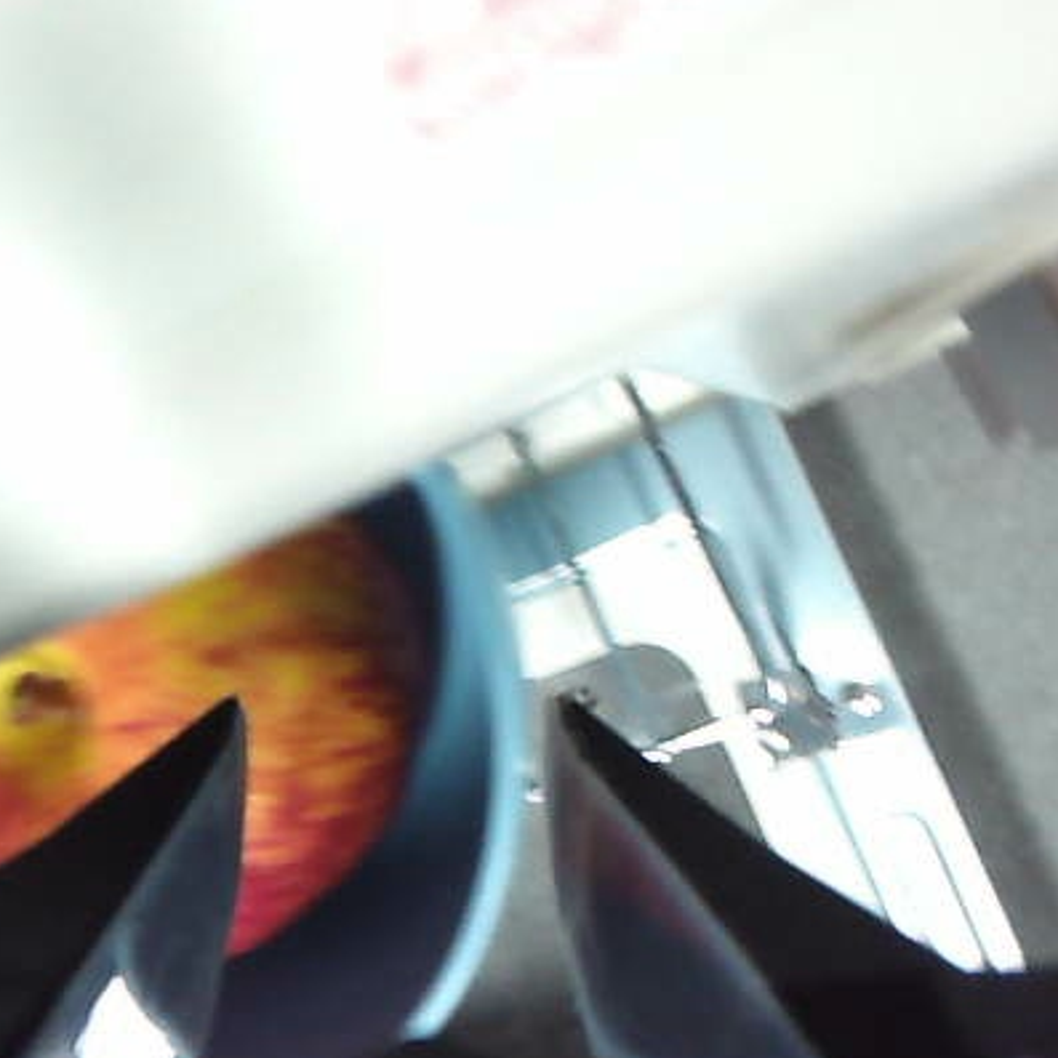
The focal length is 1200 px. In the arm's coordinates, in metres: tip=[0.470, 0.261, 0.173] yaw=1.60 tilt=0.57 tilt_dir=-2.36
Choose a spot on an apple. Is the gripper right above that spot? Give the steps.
Apple: at (305, 632)
Spot straight below the gripper: (479, 701)
Gap right in the image ≈ -0.022 m
Gap up in the image ≈ 0.009 m
Image right, in the arm's axes = (cos(yaw), sin(yaw)) = (cos(1.60), sin(1.60)) = (-0.029, 1.000)
Image up, in the arm's axes = (-sin(yaw), cos(yaw)) = (-1.000, -0.029)
Move = gap right × image right + gap up × image up = -0.022 × (-0.029, 1.000) + 0.009 × (-1.000, -0.029) = (-0.008, -0.022) m
Goal = tip + move = (0.470, 0.261) + (-0.008, -0.022) = (0.462, 0.239) m
Length of the move = √((-0.008)² + (-0.022)²) = 0.023 m
Lined up (within 0.02 m)? 0.023 ≥ 0.02, so no
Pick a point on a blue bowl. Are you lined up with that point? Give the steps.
Blue bowl: at (374, 968)
Spot straight below the gripper: (479, 701)
Gap right in the image ≈ -0.014 m
Gap up in the image ≈ -0.036 m
Image right, in the arm's axes = (cos(yaw), sin(yaw)) = (cos(1.60), sin(1.60)) = (-0.029, 1.000)
Image up, in the arm's axes = (-sin(yaw), cos(yaw)) = (-1.000, -0.029)
Move = gap right × image right + gap up × image up = -0.014 × (-0.029, 1.000) + (-0.036) × (-1.000, -0.029) = (0.036, -0.013) m
Goal = tip + move = (0.470, 0.261) + (0.036, -0.013) = (0.506, 0.248) m
Length of the move = √(0.036² + (-0.013)²) = 0.038 m
Lined up (within 0.02 m)? 0.038 ≥ 0.02, so no
